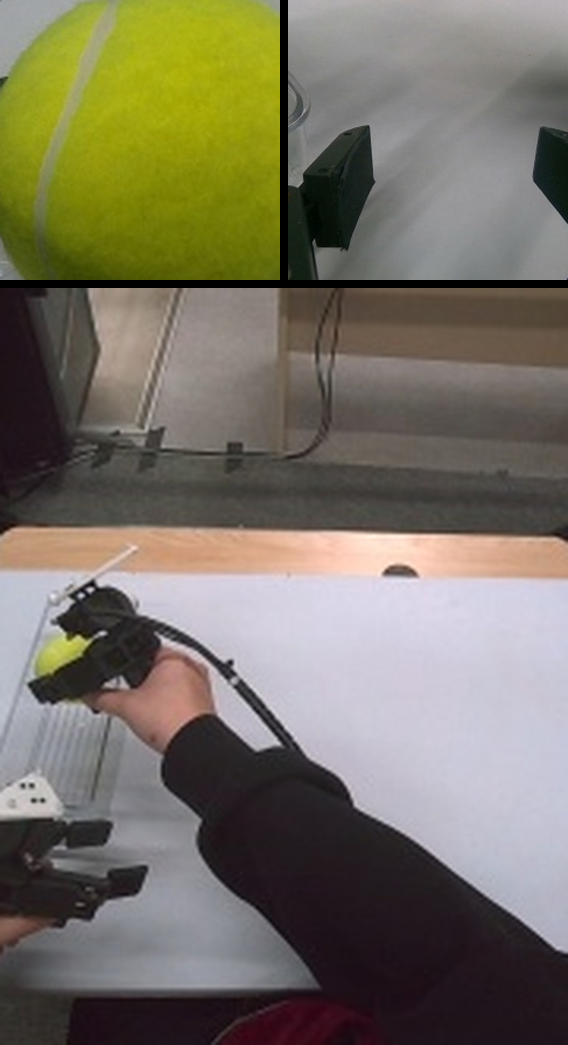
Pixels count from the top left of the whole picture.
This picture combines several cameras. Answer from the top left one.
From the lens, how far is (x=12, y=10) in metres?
0.255

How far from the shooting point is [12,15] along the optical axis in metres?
0.253

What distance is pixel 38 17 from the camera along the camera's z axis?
0.815 feet

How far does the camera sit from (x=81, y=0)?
0.245 m

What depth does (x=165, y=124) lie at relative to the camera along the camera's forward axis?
0.188 ft
